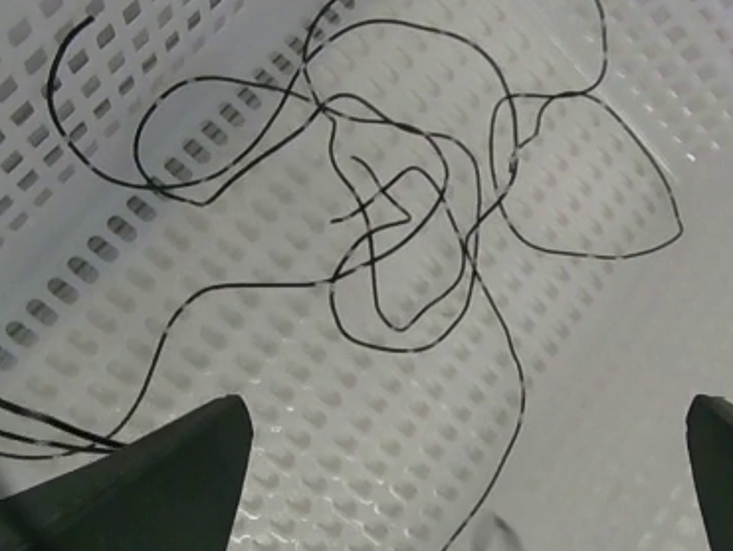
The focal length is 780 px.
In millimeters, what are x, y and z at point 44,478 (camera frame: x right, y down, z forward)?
(-106, 68, 271)

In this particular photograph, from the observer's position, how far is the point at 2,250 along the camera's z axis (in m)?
0.243

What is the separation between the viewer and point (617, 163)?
35.1 centimetres

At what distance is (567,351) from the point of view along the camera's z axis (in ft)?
1.097

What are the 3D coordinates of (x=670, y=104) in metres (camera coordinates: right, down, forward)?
(0.137, -0.077, 0.340)

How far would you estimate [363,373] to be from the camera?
308 mm

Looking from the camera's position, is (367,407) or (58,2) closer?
(58,2)

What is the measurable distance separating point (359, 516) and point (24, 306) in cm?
14.0

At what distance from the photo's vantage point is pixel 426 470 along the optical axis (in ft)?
1.020

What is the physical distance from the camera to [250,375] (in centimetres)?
29.5

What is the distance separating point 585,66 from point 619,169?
4.9cm

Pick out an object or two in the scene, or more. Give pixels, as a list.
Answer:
- dark grey cable (401, 224)

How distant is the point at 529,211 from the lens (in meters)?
0.336

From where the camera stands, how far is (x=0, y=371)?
0.881ft

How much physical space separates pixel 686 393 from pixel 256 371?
0.166 metres

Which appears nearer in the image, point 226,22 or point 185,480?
point 185,480

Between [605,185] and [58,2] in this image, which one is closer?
[58,2]
